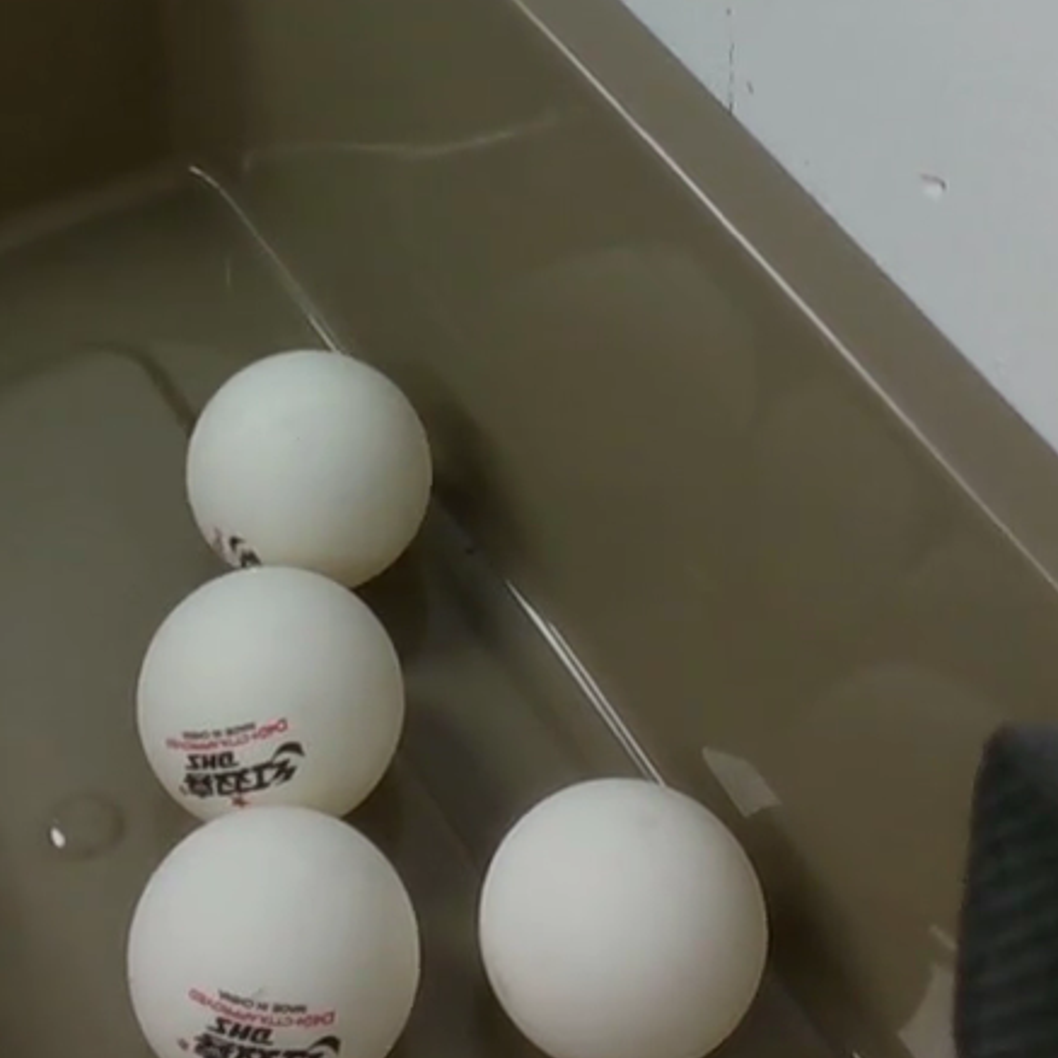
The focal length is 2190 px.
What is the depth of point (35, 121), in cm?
41.0
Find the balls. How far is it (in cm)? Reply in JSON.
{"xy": [271, 957], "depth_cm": 28.6}
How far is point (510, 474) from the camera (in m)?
0.362
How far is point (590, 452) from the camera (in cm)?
33.8
